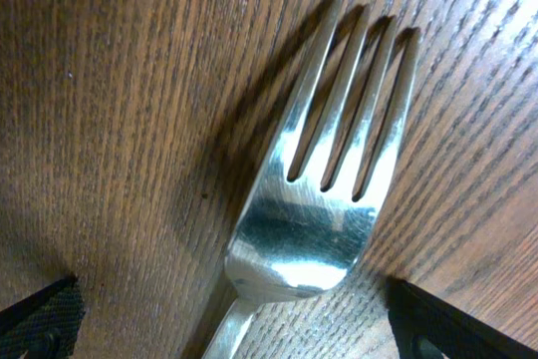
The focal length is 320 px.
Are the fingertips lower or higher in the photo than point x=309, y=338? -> higher
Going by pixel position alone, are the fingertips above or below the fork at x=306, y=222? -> below
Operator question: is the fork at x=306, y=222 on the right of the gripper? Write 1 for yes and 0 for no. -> 1
